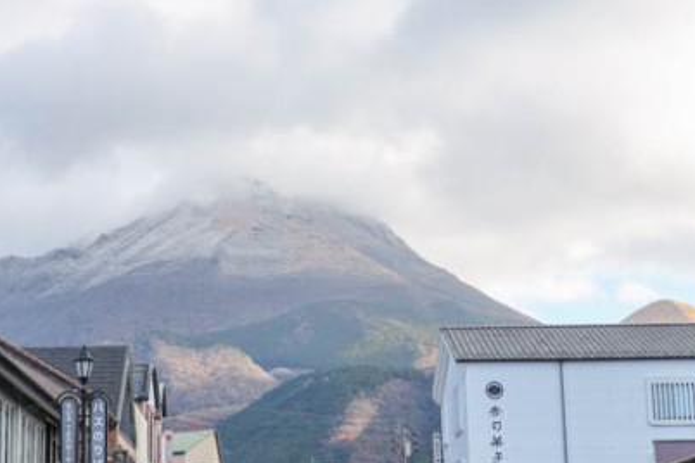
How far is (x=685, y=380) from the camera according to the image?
63632 mm

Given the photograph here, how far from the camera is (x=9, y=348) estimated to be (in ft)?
136

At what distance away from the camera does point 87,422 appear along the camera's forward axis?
28.3 metres

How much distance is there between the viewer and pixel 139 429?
61.8 meters

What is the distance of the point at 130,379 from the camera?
60.1m

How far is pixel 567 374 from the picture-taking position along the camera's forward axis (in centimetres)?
6326

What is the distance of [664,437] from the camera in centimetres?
6270

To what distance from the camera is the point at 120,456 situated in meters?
47.4
